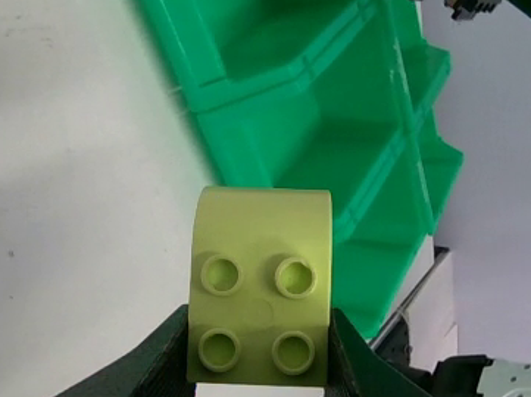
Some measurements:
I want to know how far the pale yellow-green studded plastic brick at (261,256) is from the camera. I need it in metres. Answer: 0.128 metres.
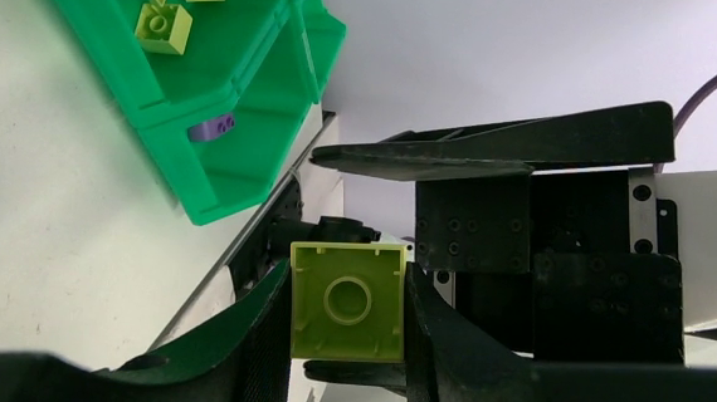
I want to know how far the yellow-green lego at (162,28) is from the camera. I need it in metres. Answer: 0.360 metres.
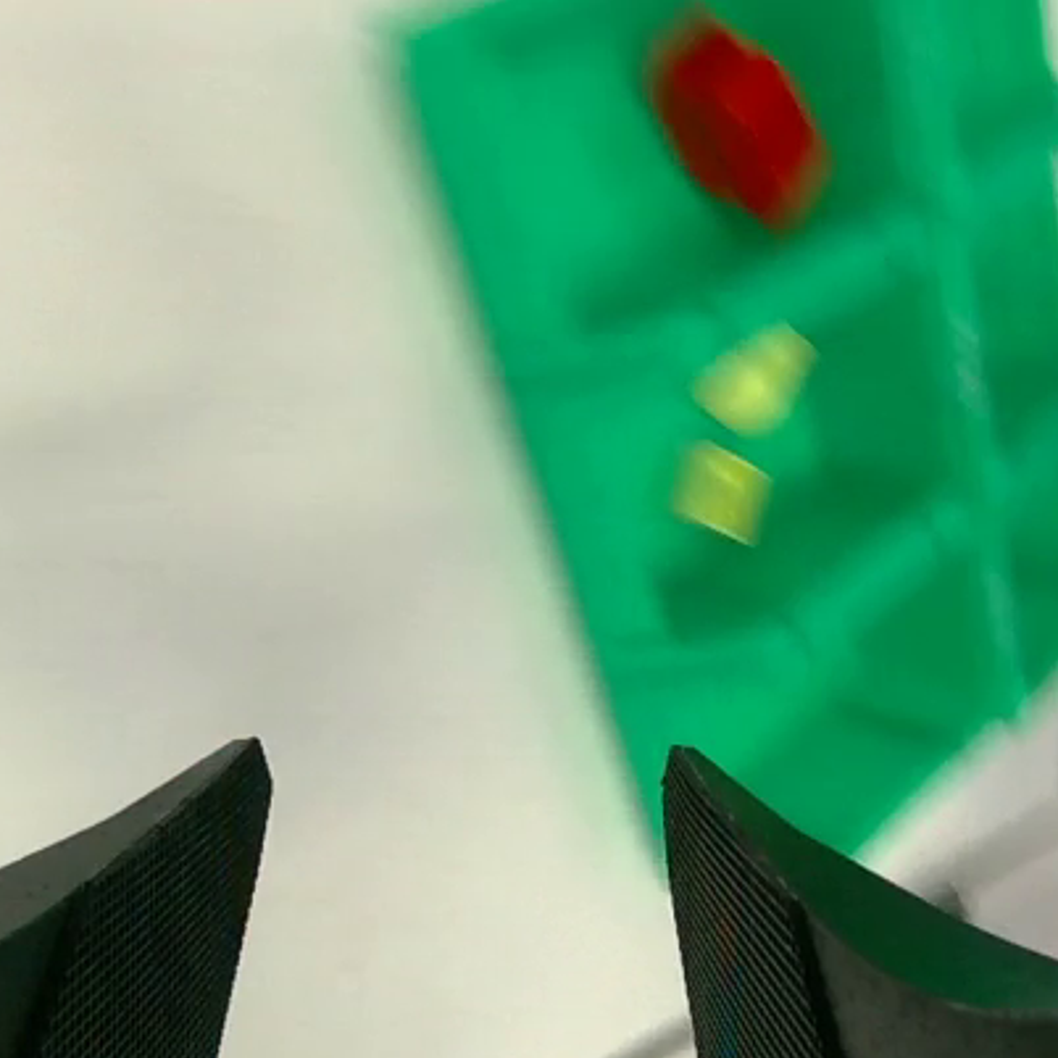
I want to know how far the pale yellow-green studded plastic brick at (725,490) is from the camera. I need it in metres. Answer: 0.454 metres.
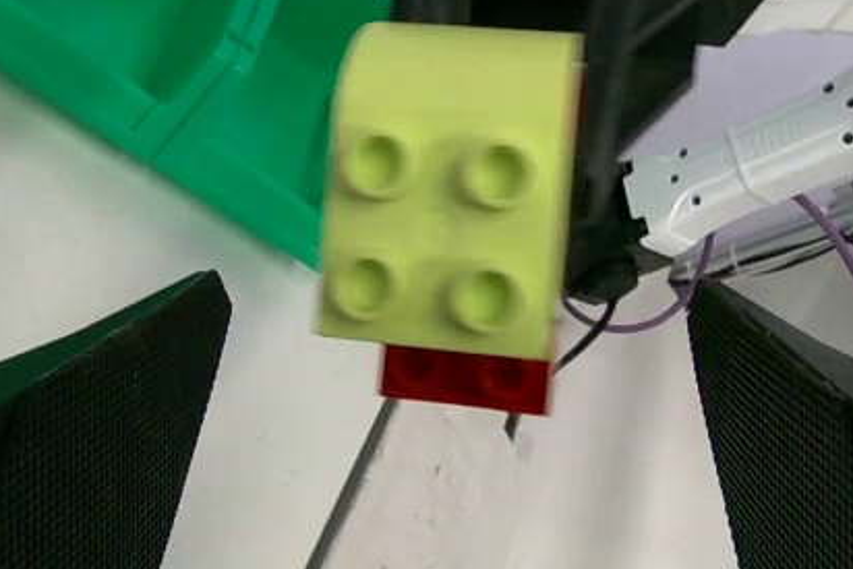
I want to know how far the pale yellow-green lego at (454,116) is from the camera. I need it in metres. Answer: 0.107 metres.
